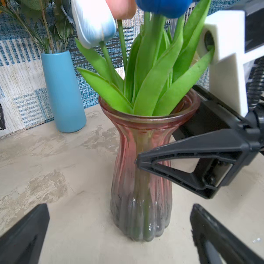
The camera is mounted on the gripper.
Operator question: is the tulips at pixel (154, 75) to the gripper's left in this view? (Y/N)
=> N.
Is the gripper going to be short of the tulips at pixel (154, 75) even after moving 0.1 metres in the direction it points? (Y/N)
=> N.
